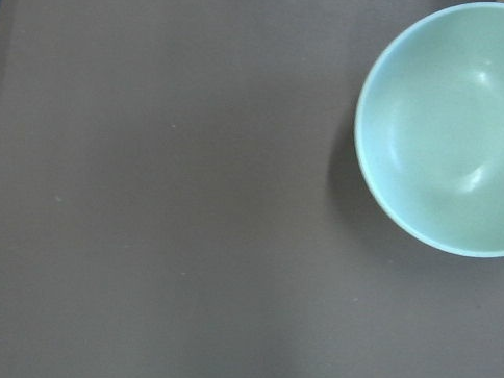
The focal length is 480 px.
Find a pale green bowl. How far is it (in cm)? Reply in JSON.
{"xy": [474, 111], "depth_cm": 30.2}
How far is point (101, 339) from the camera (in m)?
0.32
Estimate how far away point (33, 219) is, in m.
0.33
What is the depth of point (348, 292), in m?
0.31
